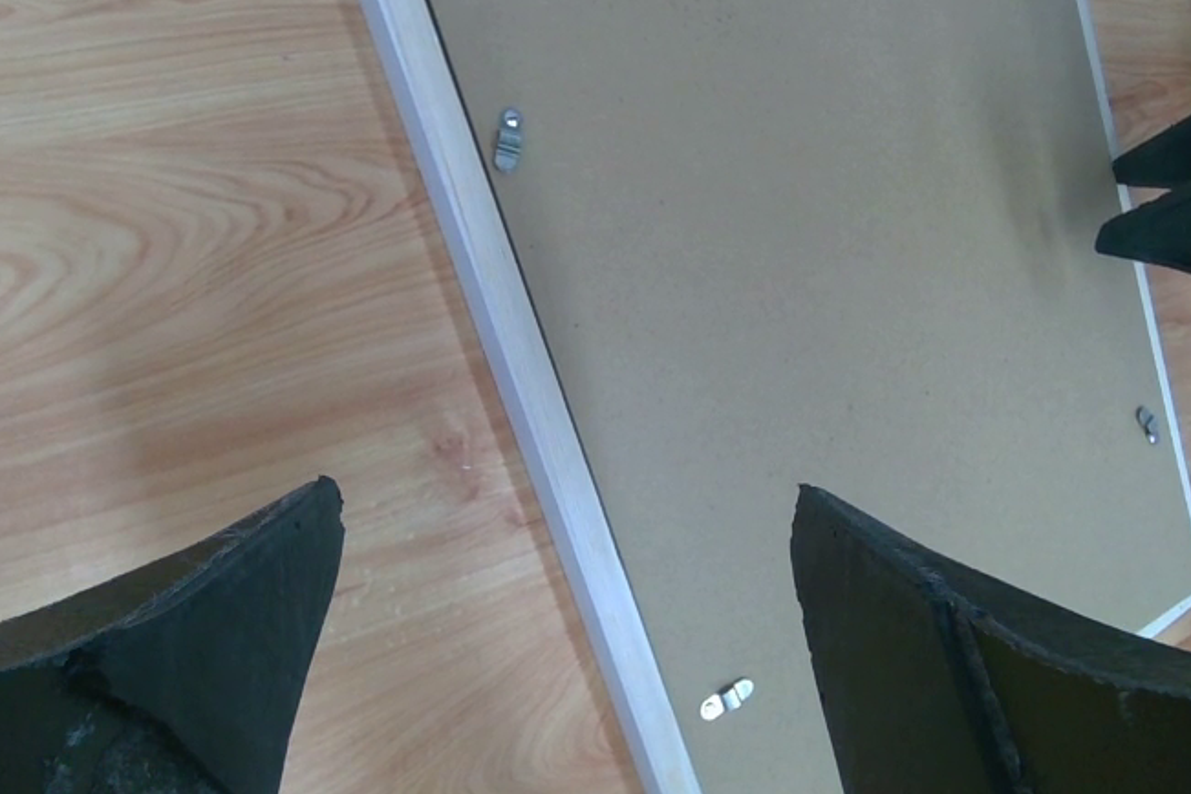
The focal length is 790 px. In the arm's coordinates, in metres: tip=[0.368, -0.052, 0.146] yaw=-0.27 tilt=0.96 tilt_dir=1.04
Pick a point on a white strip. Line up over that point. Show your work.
White strip: pixel (467, 211)
Going straight down, the gripper lands at: (424, 465)
Gap right in the picture ≈ 0.011 m
Gap up in the picture ≈ 0.088 m
Picture right, in the arm's axes = (cos(yaw), sin(yaw)) = (cos(-0.27), sin(-0.27)) = (0.964, -0.267)
Picture up, in the arm's axes = (-sin(yaw), cos(yaw)) = (0.267, 0.964)
Move = gap right × picture right + gap up × picture up = 0.011 × (0.964, -0.267) + 0.088 × (0.267, 0.964) = (0.034, 0.082) m
Target = tip + move = (0.368, -0.052) + (0.034, 0.082) = (0.402, 0.030) m
Length of the move = √(0.034² + 0.082²) = 0.089 m
Lined up already (within 0.02 m)? 0.089 ≥ 0.02, so no
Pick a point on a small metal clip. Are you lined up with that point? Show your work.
Small metal clip: pixel (509, 132)
Going straight down, the gripper lands at: (424, 465)
Gap right in the picture ≈ 0.025 m
Gap up in the picture ≈ 0.118 m
Picture right, in the arm's axes = (cos(yaw), sin(yaw)) = (cos(-0.27), sin(-0.27)) = (0.964, -0.267)
Picture up, in the arm's axes = (-sin(yaw), cos(yaw)) = (0.267, 0.964)
Move = gap right × picture right + gap up × picture up = 0.025 × (0.964, -0.267) + 0.118 × (0.267, 0.964) = (0.056, 0.107) m
Target = tip + move = (0.368, -0.052) + (0.056, 0.107) = (0.424, 0.055) m
Length of the move = √(0.056² + 0.107²) = 0.121 m
Lined up (within 0.02 m)? 0.121 ≥ 0.02, so no
